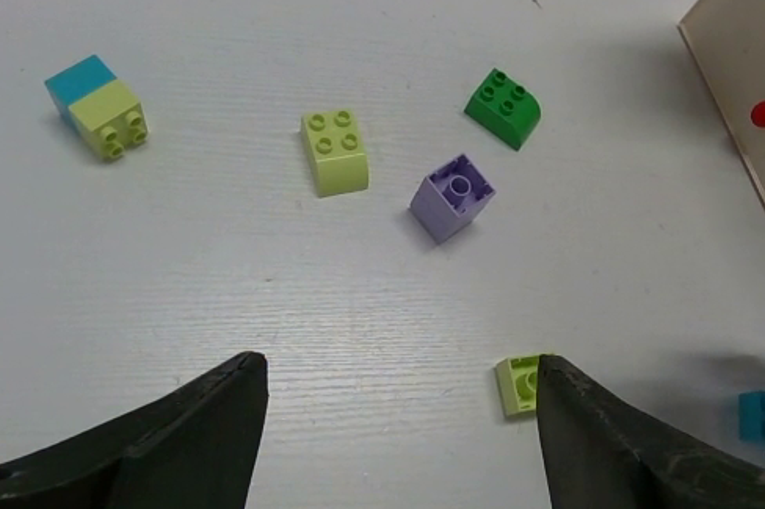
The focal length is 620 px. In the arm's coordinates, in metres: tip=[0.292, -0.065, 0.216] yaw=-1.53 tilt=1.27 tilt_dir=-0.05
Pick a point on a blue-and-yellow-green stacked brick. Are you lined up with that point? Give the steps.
Blue-and-yellow-green stacked brick: at (97, 105)
Spot straight below the gripper: (307, 459)
Error right in the image ~ -0.129 m
Error up in the image ~ 0.175 m
Image right, in the arm's axes = (cos(yaw), sin(yaw)) = (cos(-1.53), sin(-1.53)) = (0.041, -0.999)
Image up, in the arm's axes = (-sin(yaw), cos(yaw)) = (0.999, 0.041)
Move = error right * image right + error up * image up = -0.129 * (0.041, -0.999) + 0.175 * (0.999, 0.041) = (0.170, 0.136) m
Target = tip + move = (0.292, -0.065) + (0.170, 0.136) = (0.462, 0.071) m
Distance to move = sqrt(0.170**2 + 0.136**2) = 0.218 m
Lined up (within 0.02 m)? 0.218 >= 0.02, so no
